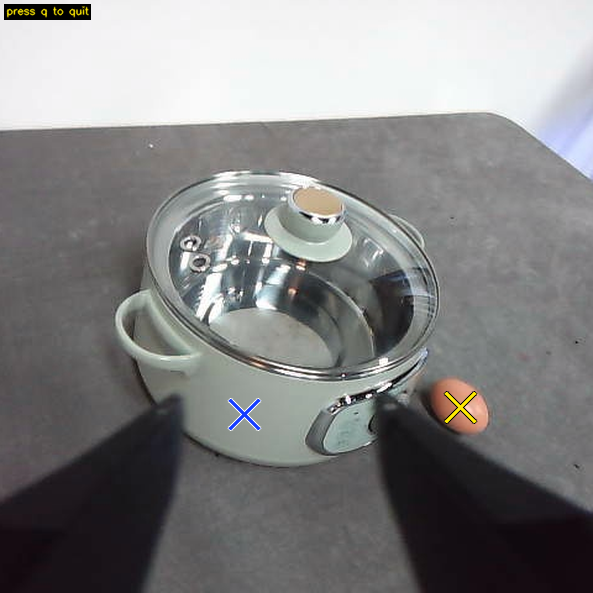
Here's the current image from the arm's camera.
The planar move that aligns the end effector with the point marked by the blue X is 2.4 cm to the left and 14.4 cm down.
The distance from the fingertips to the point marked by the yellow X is 42.2 cm.
